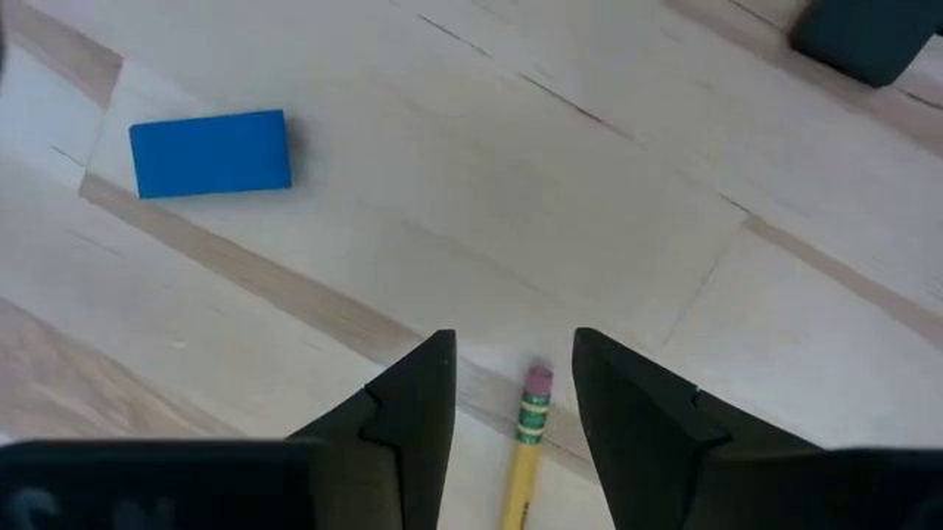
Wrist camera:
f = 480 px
The blue eraser at (209, 155) appears at a camera distance of 0.13 metres.
A grasp on the blue eraser at (209, 155) requires a jaw opening of about 0.02 metres.
